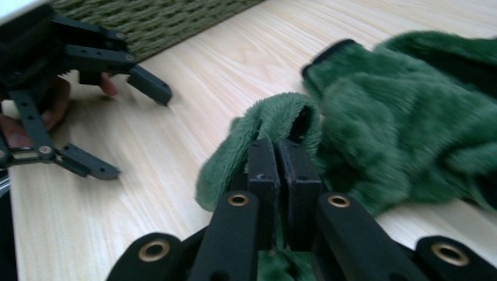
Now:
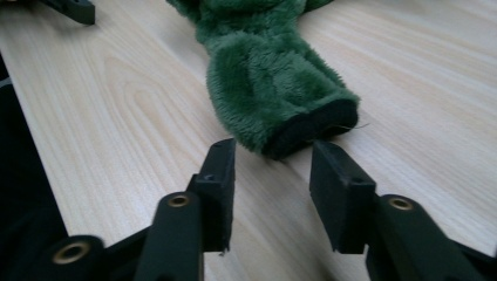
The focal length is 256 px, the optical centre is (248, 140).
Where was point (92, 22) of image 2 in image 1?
[115, 178]
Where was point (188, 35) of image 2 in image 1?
hidden
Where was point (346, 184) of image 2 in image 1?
on the gripper
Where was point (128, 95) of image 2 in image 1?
out of view
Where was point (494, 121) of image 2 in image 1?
out of view
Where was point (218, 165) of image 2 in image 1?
on the gripper
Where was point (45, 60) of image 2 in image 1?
[58, 223]
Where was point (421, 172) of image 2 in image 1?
out of view
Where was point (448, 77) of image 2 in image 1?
out of view
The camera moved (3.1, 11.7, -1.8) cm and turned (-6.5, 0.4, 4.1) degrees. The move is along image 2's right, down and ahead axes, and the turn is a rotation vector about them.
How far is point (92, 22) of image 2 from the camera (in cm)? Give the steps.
Match in image 1: (115, 178)
Lens distortion: small
Without the rotation = (115, 178) rotated by (6.5, -0.4, -4.1) degrees = (116, 158)
Parallax in y = 158 - 22 = 136 px
Pixels from centre = 158 - 140 = 18 px
Depth = (focal length × move down - pixels from centre × move ahead) / parallax = (256 × 11.7 - 18 × (-1.8)) / 136 = (2995.2 - (-32.4)) / 136 = 3027.6 / 136 = 22.3 cm
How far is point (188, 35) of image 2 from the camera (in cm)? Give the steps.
Match in image 1: hidden, so can't triangulate
Depth by eye ≈ 19.1 cm
